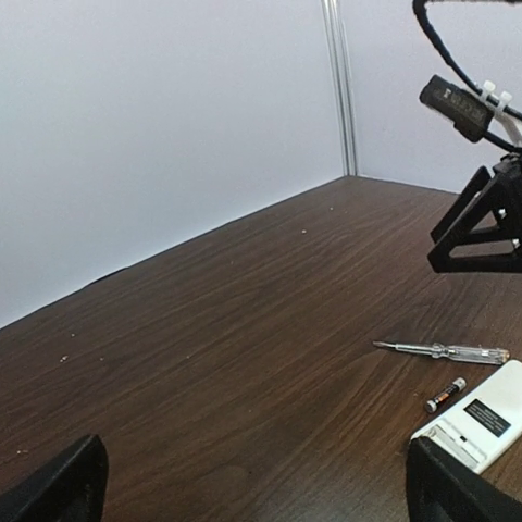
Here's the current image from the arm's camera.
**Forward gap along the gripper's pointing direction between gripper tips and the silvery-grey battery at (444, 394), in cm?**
approx. 13.1 centimeters

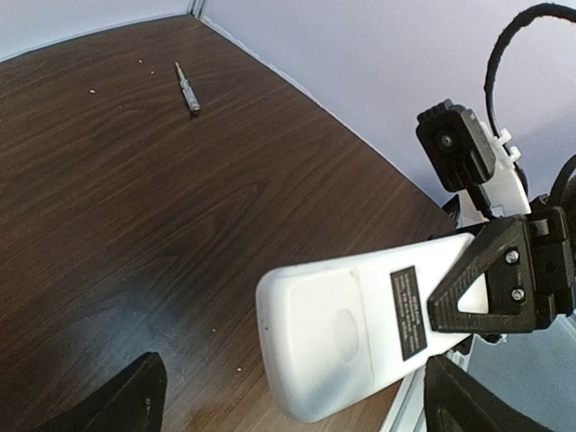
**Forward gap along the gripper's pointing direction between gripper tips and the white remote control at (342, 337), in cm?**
approx. 1.4 centimeters

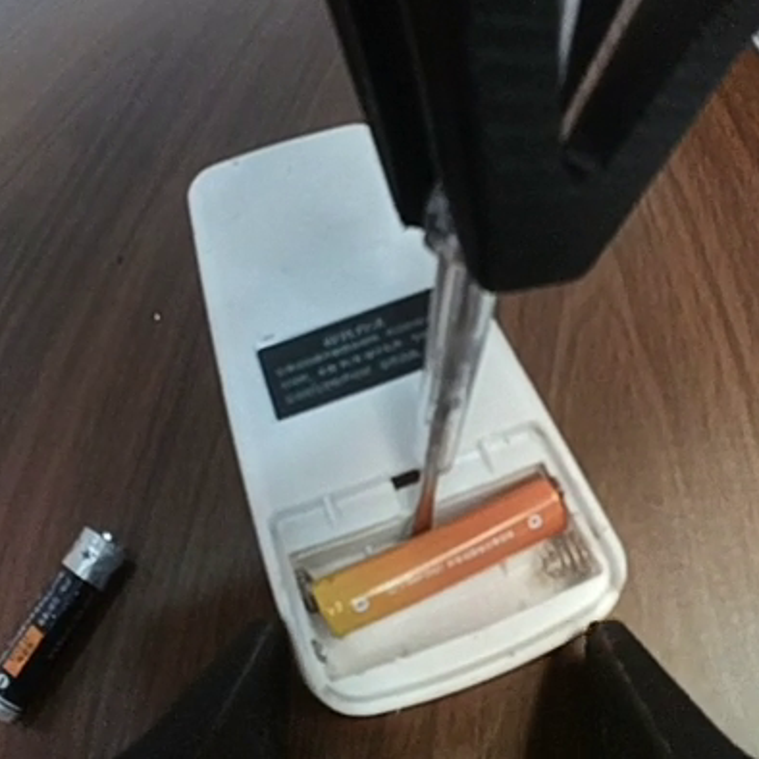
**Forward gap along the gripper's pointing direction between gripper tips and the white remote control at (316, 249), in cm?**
approx. 6.8 centimeters

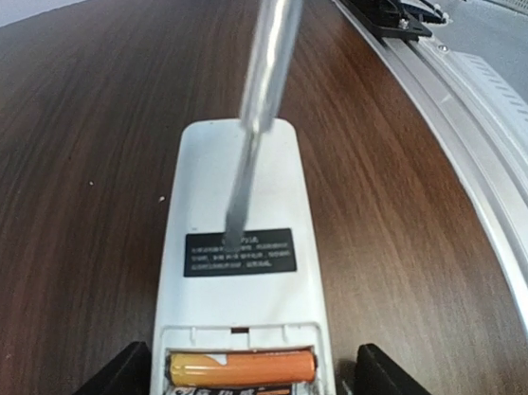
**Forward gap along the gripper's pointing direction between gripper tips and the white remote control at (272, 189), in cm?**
approx. 4.7 centimeters

